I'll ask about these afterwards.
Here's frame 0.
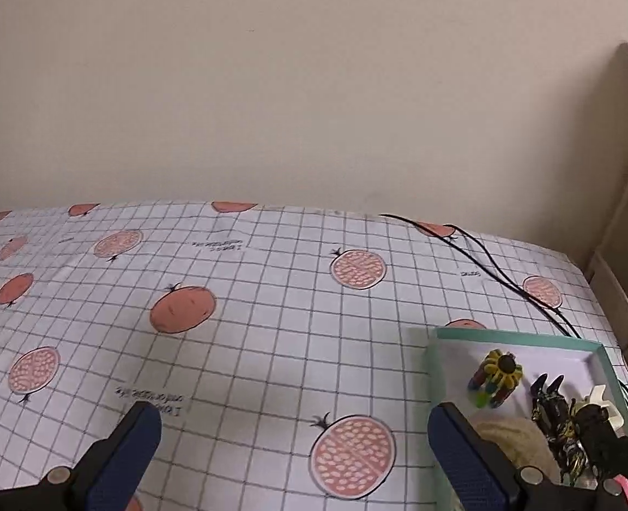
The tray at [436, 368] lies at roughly 25.0cm from the camera.
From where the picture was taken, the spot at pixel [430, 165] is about 46.5cm away.
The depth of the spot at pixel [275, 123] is 45.8cm.
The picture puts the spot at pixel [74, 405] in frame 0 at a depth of 22.0cm.
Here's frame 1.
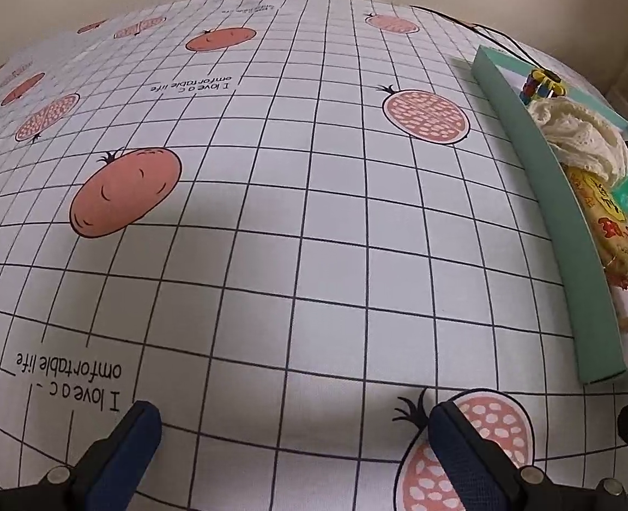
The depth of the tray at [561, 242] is 15.0cm.
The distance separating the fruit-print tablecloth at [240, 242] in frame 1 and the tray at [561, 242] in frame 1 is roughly 17.0cm.
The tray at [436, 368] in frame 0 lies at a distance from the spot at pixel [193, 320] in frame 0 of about 23.1cm.
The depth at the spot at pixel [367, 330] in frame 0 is 31.3cm.
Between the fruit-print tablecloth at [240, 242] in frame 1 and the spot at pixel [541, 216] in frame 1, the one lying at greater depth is the spot at pixel [541, 216] in frame 1.
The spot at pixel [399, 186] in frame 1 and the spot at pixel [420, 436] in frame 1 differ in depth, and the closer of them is the spot at pixel [420, 436] in frame 1.
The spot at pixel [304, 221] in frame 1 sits 15.3cm from the camera.
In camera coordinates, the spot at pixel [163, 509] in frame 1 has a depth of 8.5cm.
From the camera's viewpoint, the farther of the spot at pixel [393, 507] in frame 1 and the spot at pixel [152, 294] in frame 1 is the spot at pixel [152, 294] in frame 1.
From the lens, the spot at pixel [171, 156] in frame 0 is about 49.5cm away.
